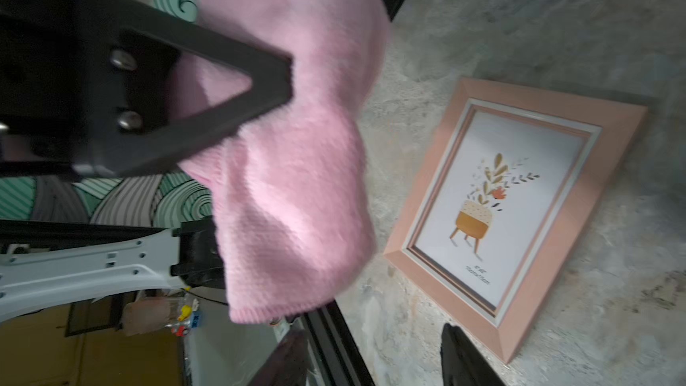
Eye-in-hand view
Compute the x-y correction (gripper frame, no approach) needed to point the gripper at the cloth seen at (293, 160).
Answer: Left: 2.5 cm, up: 5.6 cm
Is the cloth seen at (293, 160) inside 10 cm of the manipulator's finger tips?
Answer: Yes
